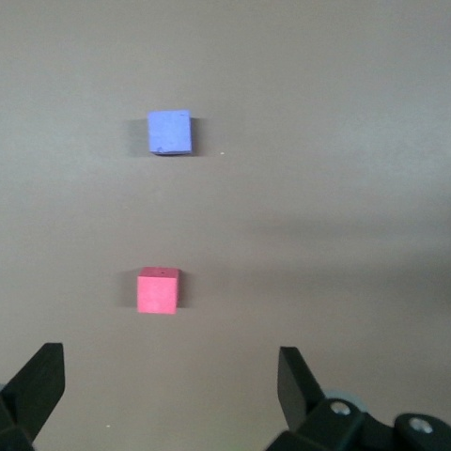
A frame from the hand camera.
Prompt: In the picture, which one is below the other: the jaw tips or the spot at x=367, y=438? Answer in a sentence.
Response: The spot at x=367, y=438 appears below the jaw tips in the picture.

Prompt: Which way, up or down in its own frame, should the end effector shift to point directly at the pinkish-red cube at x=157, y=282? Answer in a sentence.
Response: In gripper coordinates, pointing straight at the pinkish-red cube at x=157, y=282 requires the gripper to move down.

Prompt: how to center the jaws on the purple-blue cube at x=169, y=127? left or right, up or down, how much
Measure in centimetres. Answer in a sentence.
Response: For a straight-on approach to the purple-blue cube at x=169, y=127, shift the end effector 2.7 centimeters left and 17.9 centimeters up.

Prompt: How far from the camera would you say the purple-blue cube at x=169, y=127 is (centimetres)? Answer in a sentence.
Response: The purple-blue cube at x=169, y=127 lies at roughly 53.6 centimeters from the camera.

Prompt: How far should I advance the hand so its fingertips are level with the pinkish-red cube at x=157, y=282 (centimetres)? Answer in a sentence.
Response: The axial distance from the jaws to the pinkish-red cube at x=157, y=282 is 40.0 centimeters.

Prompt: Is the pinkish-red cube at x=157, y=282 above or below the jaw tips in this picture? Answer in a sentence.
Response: In the picture, the pinkish-red cube at x=157, y=282 is above the jaw tips.

